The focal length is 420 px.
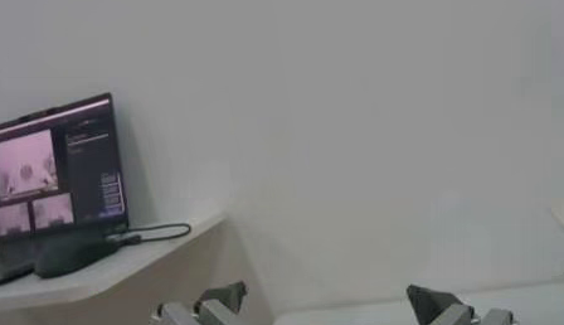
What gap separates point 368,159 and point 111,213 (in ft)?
1.611

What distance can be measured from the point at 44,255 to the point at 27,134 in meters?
0.436

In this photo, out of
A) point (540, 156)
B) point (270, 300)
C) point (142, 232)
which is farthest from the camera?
point (270, 300)

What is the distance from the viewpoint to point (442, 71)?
64.2cm

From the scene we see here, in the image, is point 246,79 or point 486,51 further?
point 246,79

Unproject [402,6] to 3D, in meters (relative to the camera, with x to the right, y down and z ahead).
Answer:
(0.191, -0.244, 0.656)

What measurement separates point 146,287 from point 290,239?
1.066 feet

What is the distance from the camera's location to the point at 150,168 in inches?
32.39

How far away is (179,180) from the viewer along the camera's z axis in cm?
80.4

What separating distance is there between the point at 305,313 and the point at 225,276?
16.9cm

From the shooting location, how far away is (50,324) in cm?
92.5

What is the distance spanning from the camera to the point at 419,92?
0.655 m

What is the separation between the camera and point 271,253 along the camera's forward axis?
2.474 feet

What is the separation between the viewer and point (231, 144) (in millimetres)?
765

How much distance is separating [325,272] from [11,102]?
74.4 cm

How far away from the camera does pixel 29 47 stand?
891mm

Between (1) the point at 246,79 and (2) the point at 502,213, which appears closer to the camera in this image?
(2) the point at 502,213

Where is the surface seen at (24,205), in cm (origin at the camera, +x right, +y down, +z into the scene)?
(-52.6, 9.1, 87.8)

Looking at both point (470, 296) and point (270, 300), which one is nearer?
point (470, 296)

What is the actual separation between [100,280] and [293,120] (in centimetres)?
39.6

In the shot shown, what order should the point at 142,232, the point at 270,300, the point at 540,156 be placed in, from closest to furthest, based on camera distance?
the point at 540,156
the point at 142,232
the point at 270,300

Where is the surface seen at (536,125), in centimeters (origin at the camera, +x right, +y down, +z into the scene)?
(38.6, -5.6, 60.3)

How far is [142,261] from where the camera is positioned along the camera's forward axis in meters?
0.535
